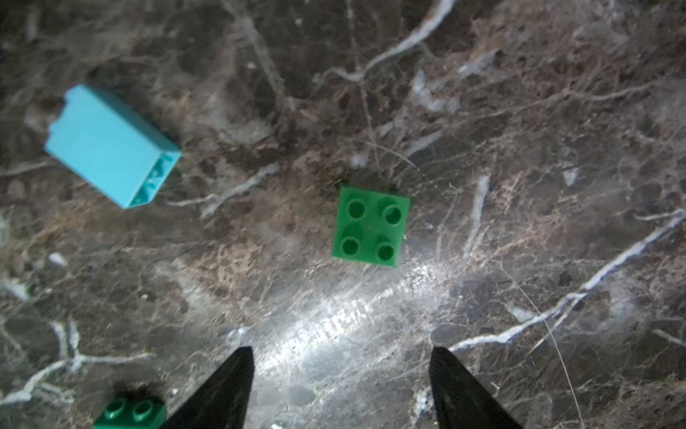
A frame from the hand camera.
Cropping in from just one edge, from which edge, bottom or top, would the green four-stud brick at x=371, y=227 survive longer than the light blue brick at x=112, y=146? top
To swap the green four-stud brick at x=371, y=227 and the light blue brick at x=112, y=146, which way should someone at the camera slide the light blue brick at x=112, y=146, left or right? right
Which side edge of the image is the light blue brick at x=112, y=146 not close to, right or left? right
